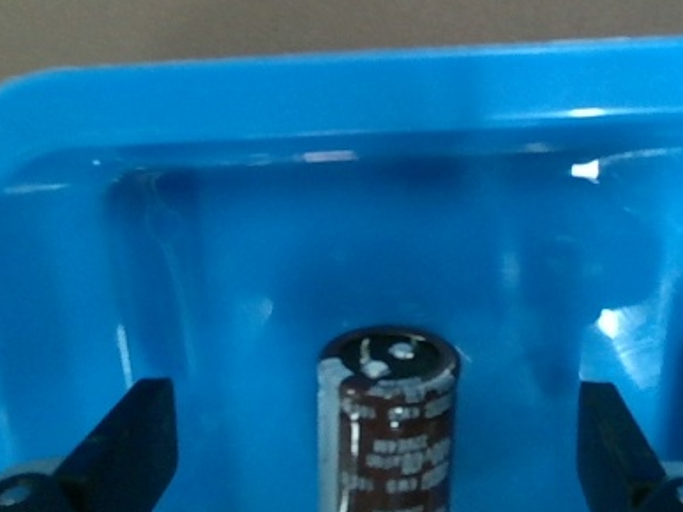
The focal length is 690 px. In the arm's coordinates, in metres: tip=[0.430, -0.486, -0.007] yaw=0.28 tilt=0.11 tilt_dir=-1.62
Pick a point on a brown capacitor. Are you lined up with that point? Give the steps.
Brown capacitor: at (387, 449)
Spot straight below the gripper: (375, 423)
Offset right in the picture ≈ 0.006 m
Offset up in the picture ≈ 0.012 m (as if seen from straight overhead; perspective puts the point's pixel below the landing spot)
Picture right, in the arm's axes = (cos(yaw), sin(yaw)) = (cos(0.28), sin(0.28)) = (0.961, 0.276)
Picture up, in the arm's axes = (-sin(yaw), cos(yaw)) = (-0.276, 0.961)
Move = offset right * picture right + offset up * picture up = 0.006 * (0.961, 0.276) + 0.012 * (-0.276, 0.961) = (0.002, 0.013) m
Target = tip + move = (0.430, -0.486) + (0.002, 0.013) = (0.432, -0.473) m
Length of the move = sqrt(0.002^2 + 0.013^2) = 0.013 m
Lined up (within 0.02 m)? 0.013 < 0.02, so yes
